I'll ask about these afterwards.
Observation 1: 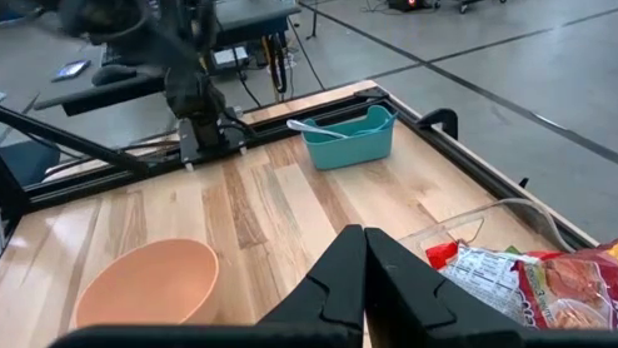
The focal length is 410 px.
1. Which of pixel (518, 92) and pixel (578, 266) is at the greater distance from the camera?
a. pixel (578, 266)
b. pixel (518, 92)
b. pixel (518, 92)
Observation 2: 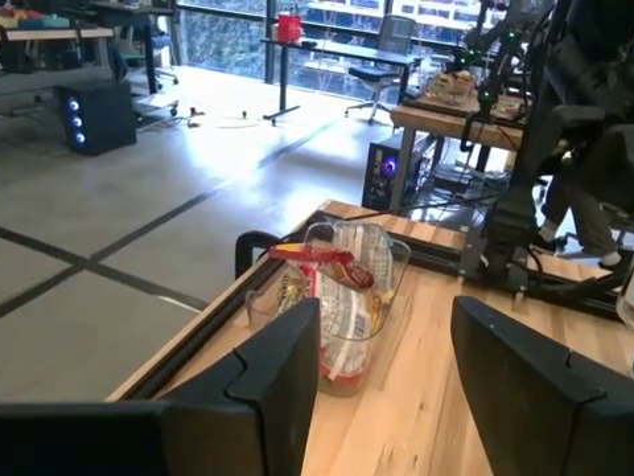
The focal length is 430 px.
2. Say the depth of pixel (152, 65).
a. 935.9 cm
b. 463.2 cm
b. 463.2 cm
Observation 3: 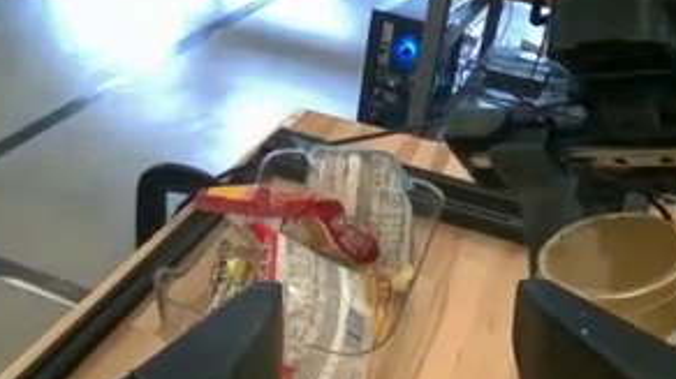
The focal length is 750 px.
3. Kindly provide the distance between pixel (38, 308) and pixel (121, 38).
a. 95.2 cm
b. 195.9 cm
b. 195.9 cm
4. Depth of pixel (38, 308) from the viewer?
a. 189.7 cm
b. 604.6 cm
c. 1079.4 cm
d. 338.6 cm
a. 189.7 cm
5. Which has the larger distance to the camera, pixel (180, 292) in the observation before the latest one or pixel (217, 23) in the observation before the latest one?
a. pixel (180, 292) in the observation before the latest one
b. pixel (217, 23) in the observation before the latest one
b. pixel (217, 23) in the observation before the latest one
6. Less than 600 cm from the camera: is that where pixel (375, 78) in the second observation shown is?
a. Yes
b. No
a. Yes
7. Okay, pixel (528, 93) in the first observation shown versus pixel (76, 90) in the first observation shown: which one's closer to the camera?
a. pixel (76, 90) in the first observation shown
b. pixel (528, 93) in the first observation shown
a. pixel (76, 90) in the first observation shown
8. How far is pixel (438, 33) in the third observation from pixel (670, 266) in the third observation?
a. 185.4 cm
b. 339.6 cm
a. 185.4 cm
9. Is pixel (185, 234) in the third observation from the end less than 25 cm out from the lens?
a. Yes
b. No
b. No
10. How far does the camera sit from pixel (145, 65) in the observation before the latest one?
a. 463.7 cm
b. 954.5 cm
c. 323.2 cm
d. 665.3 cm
a. 463.7 cm
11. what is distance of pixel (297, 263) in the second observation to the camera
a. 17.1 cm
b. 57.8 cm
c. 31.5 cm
b. 57.8 cm
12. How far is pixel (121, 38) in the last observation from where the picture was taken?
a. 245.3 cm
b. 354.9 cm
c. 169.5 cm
b. 354.9 cm
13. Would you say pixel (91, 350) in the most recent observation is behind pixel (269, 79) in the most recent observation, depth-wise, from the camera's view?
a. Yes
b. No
b. No
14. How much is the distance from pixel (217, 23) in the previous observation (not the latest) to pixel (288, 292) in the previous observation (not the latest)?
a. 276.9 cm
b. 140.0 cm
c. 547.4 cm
c. 547.4 cm
